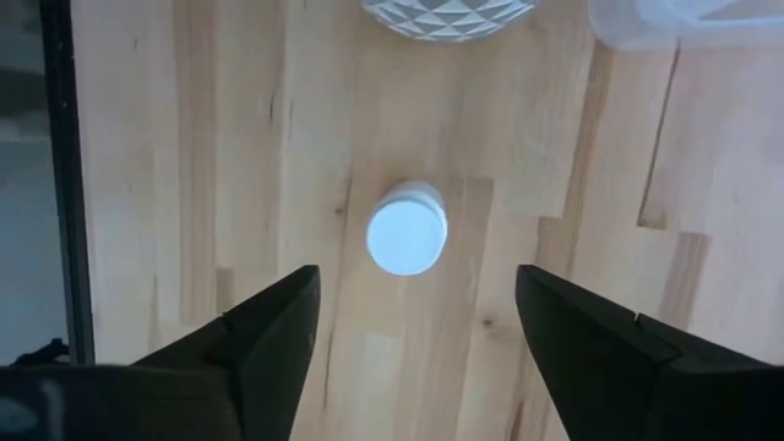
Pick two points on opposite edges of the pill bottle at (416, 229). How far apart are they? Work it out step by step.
True size ~ 3.7 cm
Endpoints: (366, 229), (447, 229)
Size in the image = 447 - 366 = 81 px
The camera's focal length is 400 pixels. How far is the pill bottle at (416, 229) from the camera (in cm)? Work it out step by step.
Distance = focal length * true size / size in the image = 400 * 3.7 / 81 = 18.3 cm
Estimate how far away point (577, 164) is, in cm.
23.6
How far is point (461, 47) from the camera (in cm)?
22.8
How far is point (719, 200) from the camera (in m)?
0.233
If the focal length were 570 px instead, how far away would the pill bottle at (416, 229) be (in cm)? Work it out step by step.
Distance = focal length * true size / size in the image = 570 * 3.7 / 81 = 26.0 cm
